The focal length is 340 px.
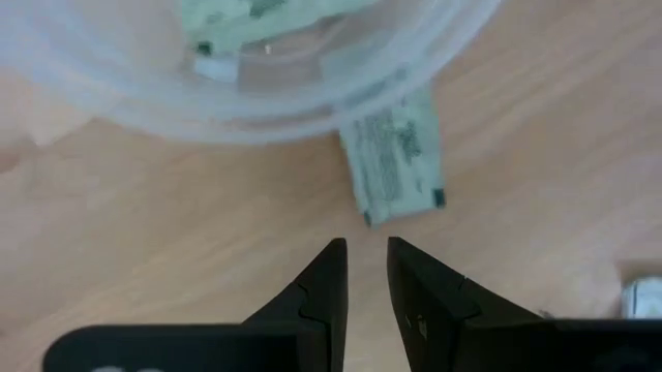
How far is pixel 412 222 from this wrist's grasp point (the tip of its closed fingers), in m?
0.026

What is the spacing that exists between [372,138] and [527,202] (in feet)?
0.221

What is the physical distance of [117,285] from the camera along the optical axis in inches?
4.71

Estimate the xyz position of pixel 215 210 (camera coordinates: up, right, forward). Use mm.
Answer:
(-7, -41, 116)

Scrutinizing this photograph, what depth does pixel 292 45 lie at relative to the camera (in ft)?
0.346

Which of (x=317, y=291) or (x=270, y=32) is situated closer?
(x=317, y=291)

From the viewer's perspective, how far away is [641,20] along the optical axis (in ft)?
0.381

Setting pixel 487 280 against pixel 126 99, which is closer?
pixel 126 99

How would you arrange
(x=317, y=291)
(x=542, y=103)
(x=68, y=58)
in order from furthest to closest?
(x=542, y=103) → (x=68, y=58) → (x=317, y=291)

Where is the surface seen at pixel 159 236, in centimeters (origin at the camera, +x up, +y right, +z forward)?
(-1.6, -6.1, 11.7)

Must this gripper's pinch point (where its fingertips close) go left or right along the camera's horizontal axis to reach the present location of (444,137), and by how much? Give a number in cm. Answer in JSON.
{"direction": "right", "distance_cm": 2.9}

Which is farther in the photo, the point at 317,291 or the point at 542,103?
the point at 542,103

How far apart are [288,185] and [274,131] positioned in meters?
0.019

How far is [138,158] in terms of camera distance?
0.358 ft

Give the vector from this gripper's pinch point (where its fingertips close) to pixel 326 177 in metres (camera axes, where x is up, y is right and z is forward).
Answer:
(0.023, -0.013, 0.008)

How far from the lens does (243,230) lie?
0.119 m

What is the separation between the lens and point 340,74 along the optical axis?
107mm

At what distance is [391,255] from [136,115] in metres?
0.091

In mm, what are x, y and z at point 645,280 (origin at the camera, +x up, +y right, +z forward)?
(-39, 133, 141)

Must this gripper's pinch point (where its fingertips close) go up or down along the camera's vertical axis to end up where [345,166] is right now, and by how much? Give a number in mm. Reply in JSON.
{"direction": "up", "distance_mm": 27}

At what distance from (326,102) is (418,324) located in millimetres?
71

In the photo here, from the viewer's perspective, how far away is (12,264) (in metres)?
0.113

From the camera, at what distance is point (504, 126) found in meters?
0.120

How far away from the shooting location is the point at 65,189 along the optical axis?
4.29 inches

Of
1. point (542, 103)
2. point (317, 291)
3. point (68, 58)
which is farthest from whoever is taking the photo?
point (542, 103)

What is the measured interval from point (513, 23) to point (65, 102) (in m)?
0.147
